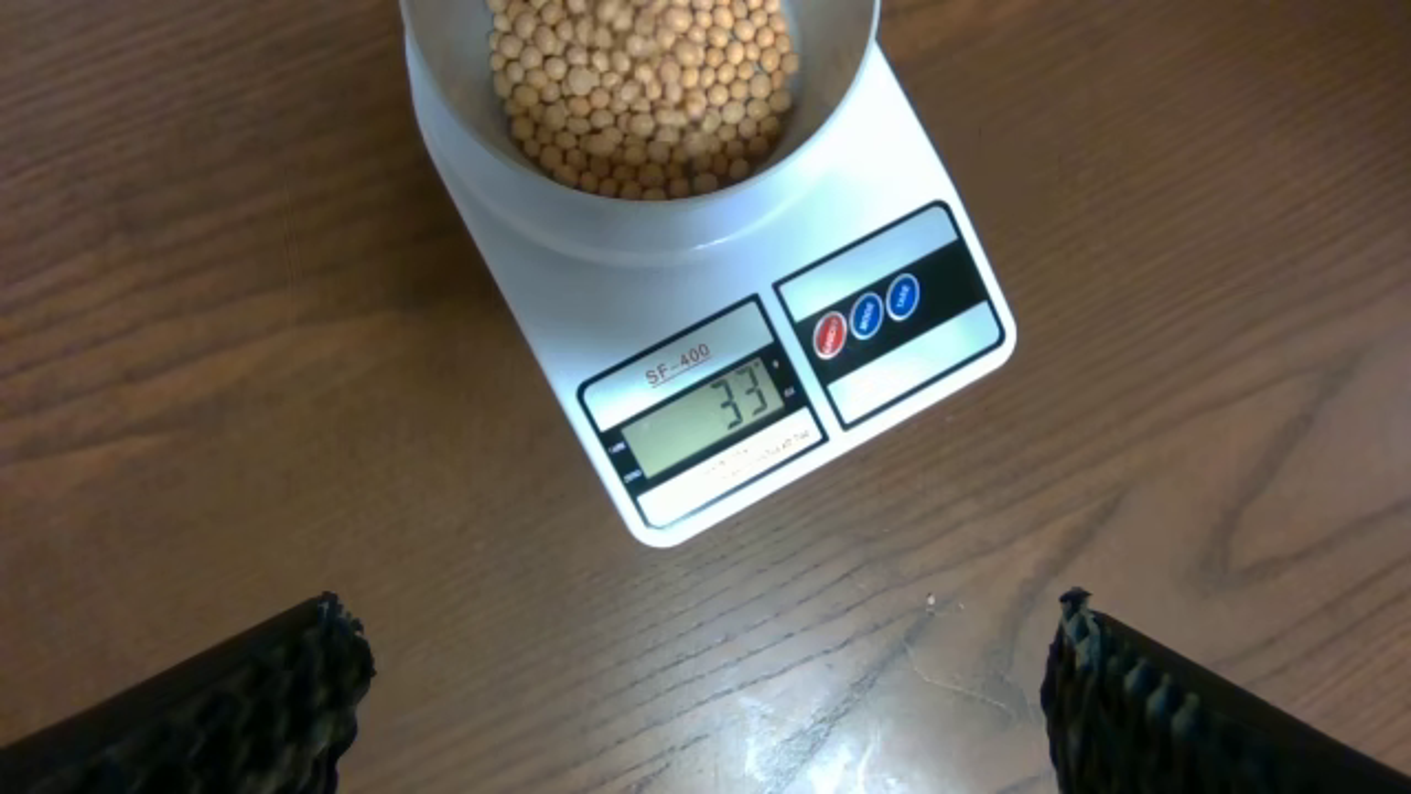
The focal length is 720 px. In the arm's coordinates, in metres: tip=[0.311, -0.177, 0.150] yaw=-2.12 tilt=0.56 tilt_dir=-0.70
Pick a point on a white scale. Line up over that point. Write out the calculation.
White scale: at (728, 420)
Spot straight below the gripper: (666, 539)
Offset right in the image ≈ 0.020 m
Offset up in the image ≈ 0.039 m
Image right, in the arm's axes = (cos(yaw), sin(yaw)) = (cos(-2.12), sin(-2.12)) = (-0.522, -0.853)
Image up, in the arm's axes = (-sin(yaw), cos(yaw)) = (0.853, -0.522)
Move = offset right × image right + offset up × image up = 0.020 × (-0.522, -0.853) + 0.039 × (0.853, -0.522) = (0.023, -0.037) m
New position = tip + move = (0.311, -0.177) + (0.023, -0.037) = (0.334, -0.214) m
Length of the move = √(0.023² + (-0.037)²) = 0.044 m
Lined up already (within 0.02 m)? 0.044 ≥ 0.02, so no
